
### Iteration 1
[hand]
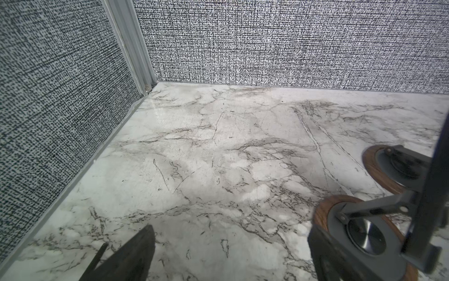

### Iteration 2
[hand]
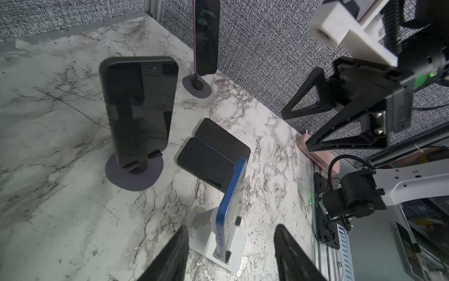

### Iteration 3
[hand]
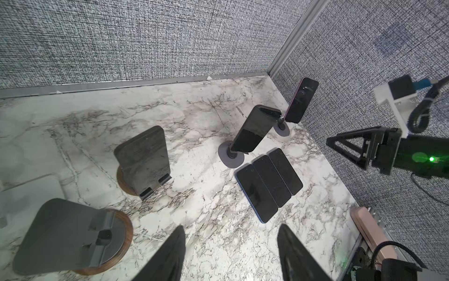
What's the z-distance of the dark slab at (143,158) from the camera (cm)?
24.6
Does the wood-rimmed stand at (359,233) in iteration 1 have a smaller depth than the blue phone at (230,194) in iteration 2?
nope
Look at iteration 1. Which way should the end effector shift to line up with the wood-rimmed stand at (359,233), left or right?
right
